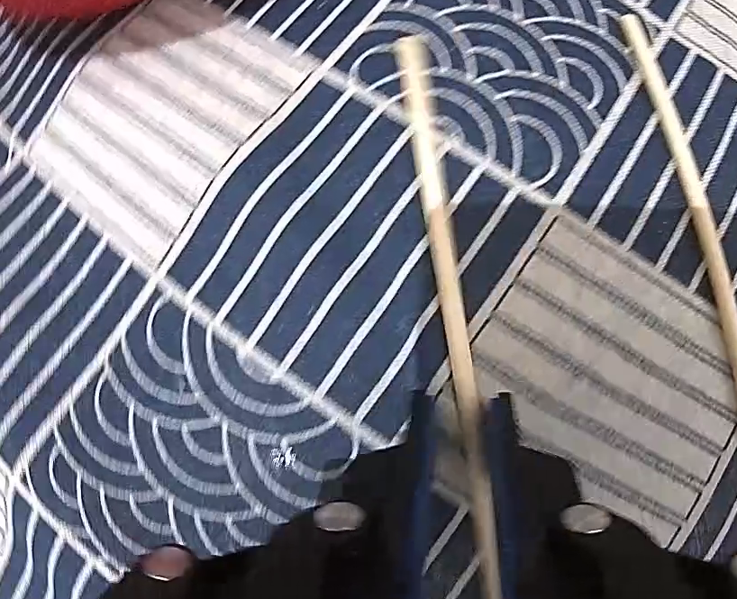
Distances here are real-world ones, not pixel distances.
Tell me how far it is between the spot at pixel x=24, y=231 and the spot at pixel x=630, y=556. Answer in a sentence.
A straight line from the spot at pixel x=24, y=231 to the spot at pixel x=630, y=556 would be 18.0 cm long.
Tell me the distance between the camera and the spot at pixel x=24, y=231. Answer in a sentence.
Relative to the camera, the spot at pixel x=24, y=231 sits at a depth of 15.3 cm.
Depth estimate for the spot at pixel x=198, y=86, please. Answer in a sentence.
The distance between the lens and the spot at pixel x=198, y=86 is 15.4 cm.
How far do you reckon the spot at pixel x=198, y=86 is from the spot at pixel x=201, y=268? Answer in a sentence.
The distance separating the spot at pixel x=198, y=86 and the spot at pixel x=201, y=268 is roughly 5.6 cm.
